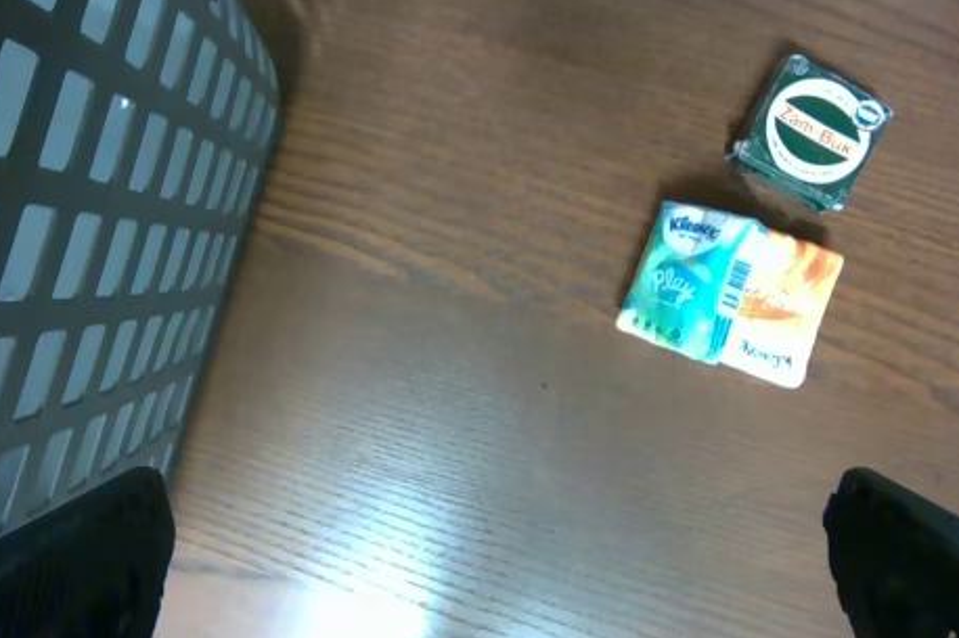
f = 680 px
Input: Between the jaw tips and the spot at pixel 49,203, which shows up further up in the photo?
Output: The spot at pixel 49,203 is further up in the photo.
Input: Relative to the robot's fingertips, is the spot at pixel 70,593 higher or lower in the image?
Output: The spot at pixel 70,593 is lower in the image.
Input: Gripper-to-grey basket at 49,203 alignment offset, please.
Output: Go 121 millimeters left and 7 millimeters up.
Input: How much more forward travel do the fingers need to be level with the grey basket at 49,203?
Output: About 103 millimeters, forward only.
